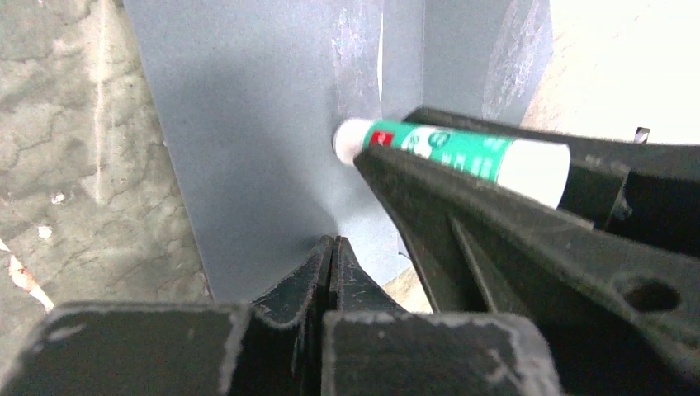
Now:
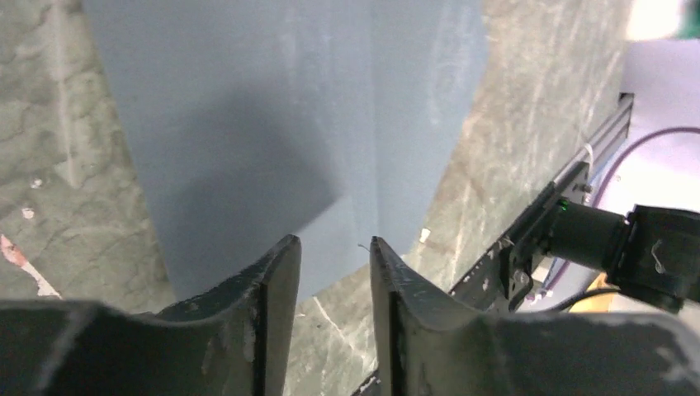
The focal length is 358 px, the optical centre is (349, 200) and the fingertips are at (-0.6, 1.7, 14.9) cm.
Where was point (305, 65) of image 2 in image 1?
[353, 71]
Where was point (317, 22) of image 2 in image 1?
[368, 23]
